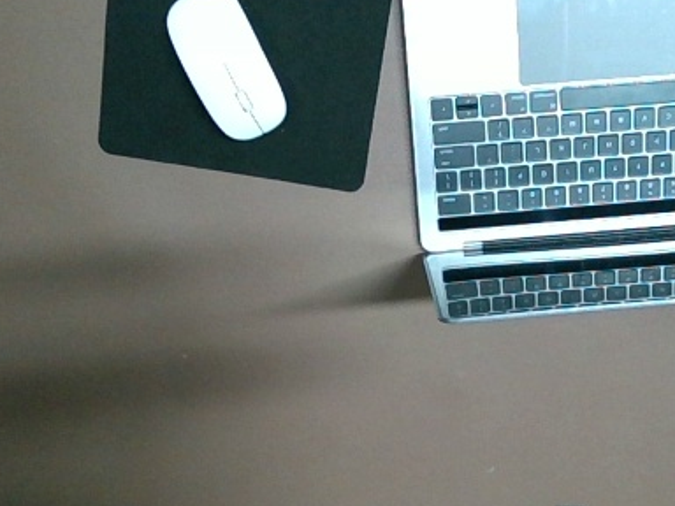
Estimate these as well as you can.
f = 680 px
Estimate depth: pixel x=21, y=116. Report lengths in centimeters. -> Pixel x=21, y=116 has a depth from the camera of 54 centimeters.
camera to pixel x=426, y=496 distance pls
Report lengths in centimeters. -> Pixel x=426, y=496 is at a depth of 59 centimeters.
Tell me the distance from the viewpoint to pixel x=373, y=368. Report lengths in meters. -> The distance from the camera to pixel x=373, y=368 is 0.57 meters.
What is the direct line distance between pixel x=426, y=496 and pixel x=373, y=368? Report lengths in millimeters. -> Pixel x=426, y=496 and pixel x=373, y=368 are 129 millimeters apart.
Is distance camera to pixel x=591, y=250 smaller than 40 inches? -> yes
